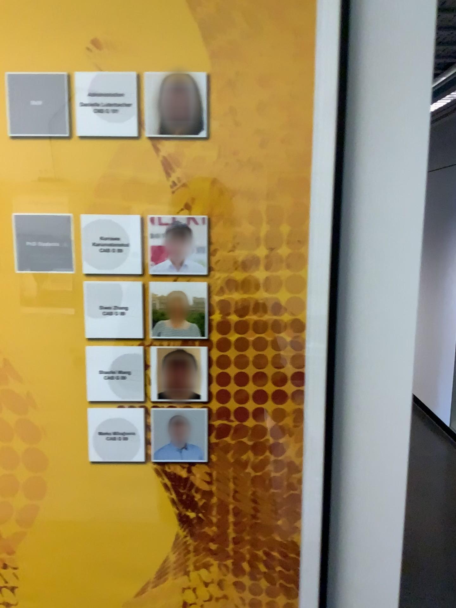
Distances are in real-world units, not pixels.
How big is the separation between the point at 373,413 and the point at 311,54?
0.47 metres

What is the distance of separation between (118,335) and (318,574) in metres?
0.45

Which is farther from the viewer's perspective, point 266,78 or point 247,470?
point 247,470

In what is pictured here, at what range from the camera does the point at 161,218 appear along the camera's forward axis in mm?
642

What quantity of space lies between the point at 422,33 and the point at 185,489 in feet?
2.20

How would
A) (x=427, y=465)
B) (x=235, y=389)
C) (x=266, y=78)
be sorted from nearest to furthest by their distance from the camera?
(x=266, y=78)
(x=235, y=389)
(x=427, y=465)

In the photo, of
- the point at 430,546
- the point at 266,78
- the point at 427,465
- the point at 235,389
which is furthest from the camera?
the point at 427,465

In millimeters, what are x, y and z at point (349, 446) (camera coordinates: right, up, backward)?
(171, -209, -705)

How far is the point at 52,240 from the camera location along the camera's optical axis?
2.12 ft

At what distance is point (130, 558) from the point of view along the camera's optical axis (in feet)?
2.32

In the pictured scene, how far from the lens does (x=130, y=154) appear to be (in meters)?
0.63

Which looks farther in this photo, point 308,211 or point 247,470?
point 247,470

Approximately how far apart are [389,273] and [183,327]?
0.28m

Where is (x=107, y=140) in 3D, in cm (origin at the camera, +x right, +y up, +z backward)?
(-15, 20, -63)

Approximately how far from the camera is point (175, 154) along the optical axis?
24.7 inches

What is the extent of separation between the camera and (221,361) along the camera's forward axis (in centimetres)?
67

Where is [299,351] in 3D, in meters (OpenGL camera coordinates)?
(0.10, -0.07, -0.67)

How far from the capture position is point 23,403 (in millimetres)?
679

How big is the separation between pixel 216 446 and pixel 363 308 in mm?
272

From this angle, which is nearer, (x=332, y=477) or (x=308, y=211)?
(x=308, y=211)

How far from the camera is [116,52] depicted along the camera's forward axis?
0.61 metres

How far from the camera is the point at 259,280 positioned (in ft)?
2.15

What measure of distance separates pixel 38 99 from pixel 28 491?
521mm
